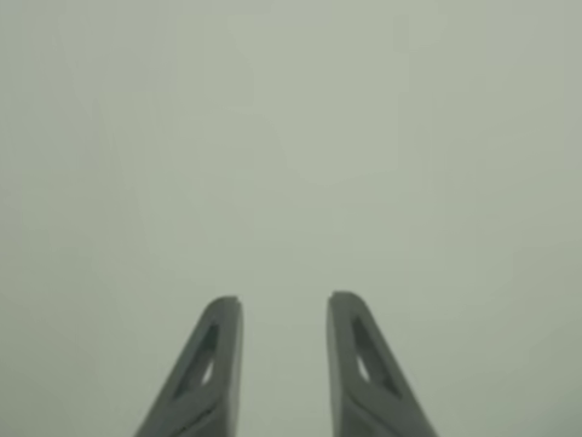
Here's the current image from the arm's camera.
**Question:** Who is nearer to the camera, pixel (x=234, y=199) or pixel (x=78, y=371)?
**Answer:** pixel (x=234, y=199)

**Question:** Who is nearer to the camera, pixel (x=134, y=378) or pixel (x=398, y=266)?
**Answer:** pixel (x=398, y=266)

**Question:** Who is nearer to the camera, pixel (x=92, y=78) or pixel (x=495, y=160)?
**Answer:** pixel (x=495, y=160)

